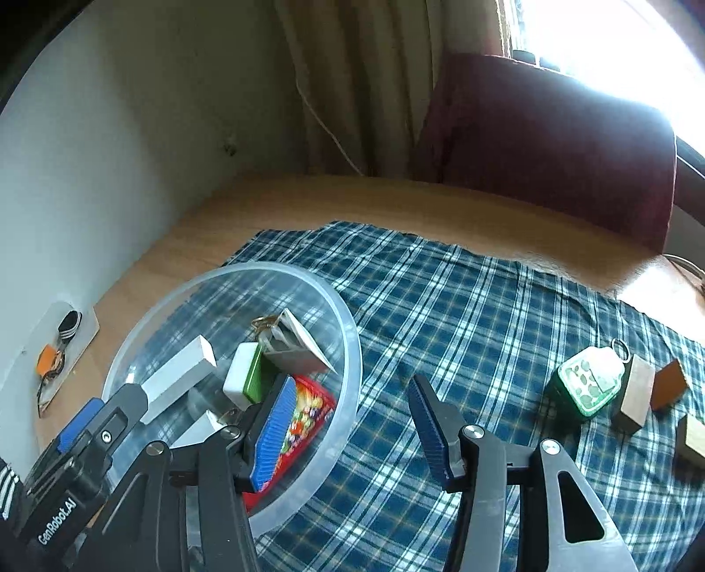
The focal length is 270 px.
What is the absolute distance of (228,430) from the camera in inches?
2.98

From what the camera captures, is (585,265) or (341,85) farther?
(341,85)

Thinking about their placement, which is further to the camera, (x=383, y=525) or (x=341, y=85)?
(x=341, y=85)

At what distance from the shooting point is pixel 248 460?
67mm

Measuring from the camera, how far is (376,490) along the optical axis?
123mm

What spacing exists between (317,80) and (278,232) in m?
0.452

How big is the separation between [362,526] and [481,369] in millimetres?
122

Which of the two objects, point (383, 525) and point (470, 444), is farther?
point (383, 525)

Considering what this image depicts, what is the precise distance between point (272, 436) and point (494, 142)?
48.2cm

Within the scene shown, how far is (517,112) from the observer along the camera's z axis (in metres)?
0.283

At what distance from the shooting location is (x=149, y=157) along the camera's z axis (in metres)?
0.346

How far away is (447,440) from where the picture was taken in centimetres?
7.2

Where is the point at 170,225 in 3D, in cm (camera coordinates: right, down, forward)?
(-37.4, -16.9, 44.5)

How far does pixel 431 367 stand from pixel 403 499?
0.086 m

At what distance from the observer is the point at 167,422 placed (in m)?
0.164

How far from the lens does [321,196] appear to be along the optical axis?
15.55 inches

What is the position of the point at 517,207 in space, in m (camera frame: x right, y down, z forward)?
(0.228, -0.140, 0.309)

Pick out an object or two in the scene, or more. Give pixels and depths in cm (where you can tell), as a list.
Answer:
- bowl [347,351]: 15.1 cm
- red box [307,409]: 13.5 cm
- wooden block [691,434]
